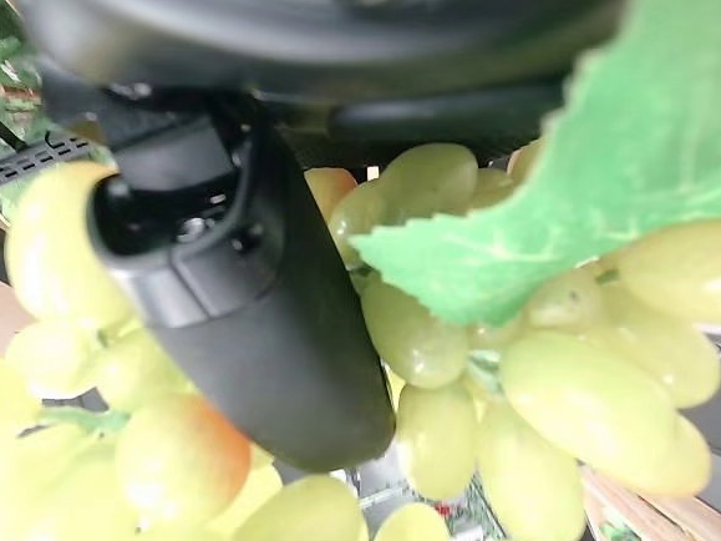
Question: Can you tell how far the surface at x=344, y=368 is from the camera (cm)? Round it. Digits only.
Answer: 8

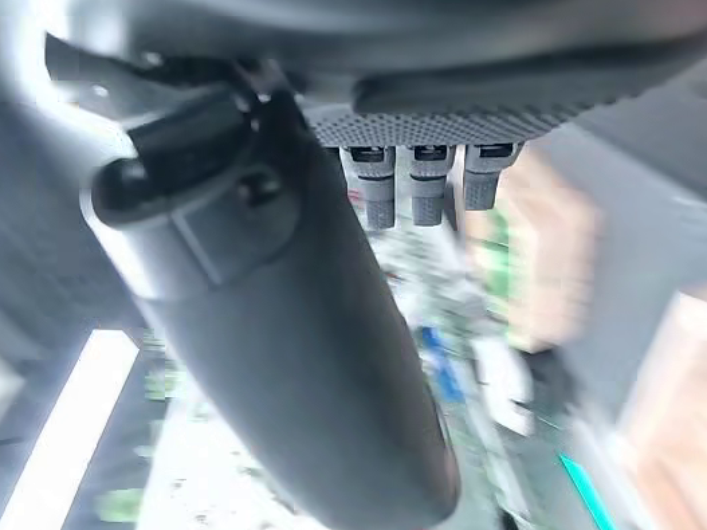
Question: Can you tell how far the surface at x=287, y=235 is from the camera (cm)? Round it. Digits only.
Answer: 6

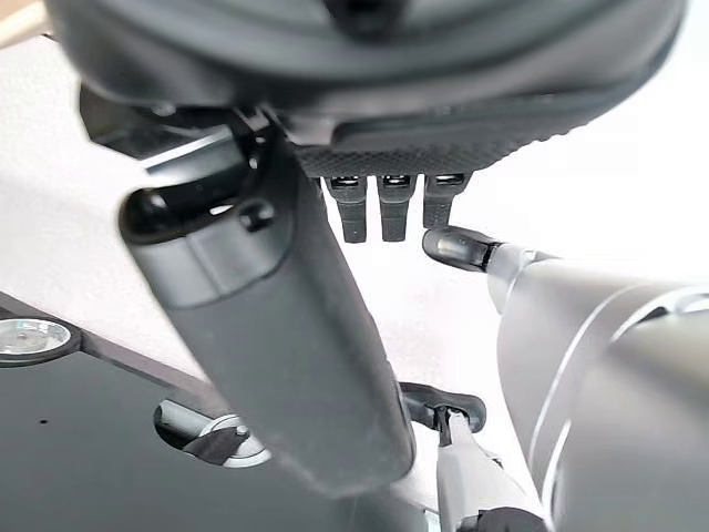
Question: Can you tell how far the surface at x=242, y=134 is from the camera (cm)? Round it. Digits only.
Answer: 6

